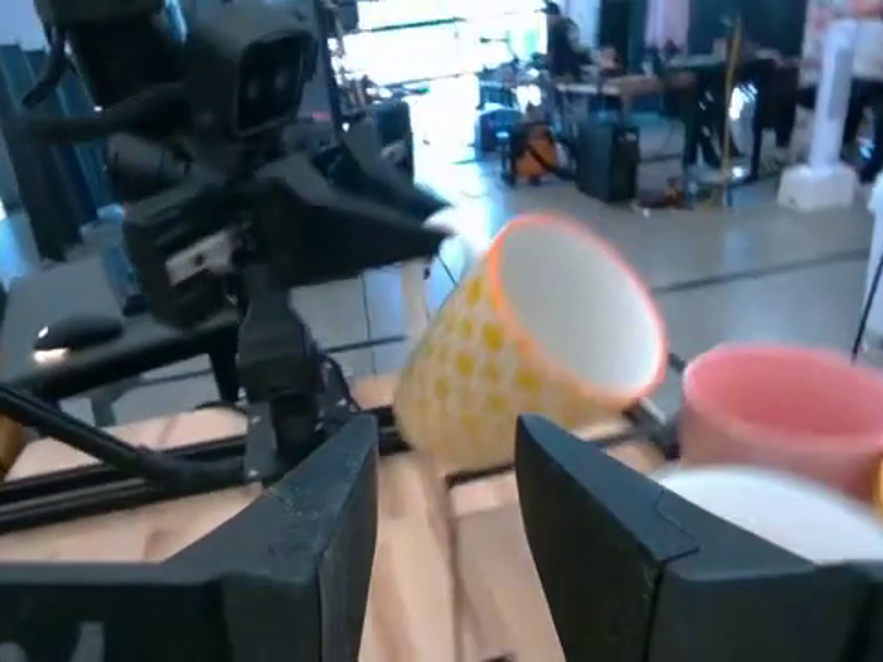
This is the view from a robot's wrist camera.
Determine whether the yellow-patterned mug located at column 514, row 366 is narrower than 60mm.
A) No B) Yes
A
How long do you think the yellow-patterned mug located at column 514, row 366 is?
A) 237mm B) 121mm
B
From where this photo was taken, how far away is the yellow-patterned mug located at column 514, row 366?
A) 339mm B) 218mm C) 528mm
B
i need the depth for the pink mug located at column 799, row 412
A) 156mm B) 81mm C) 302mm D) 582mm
C
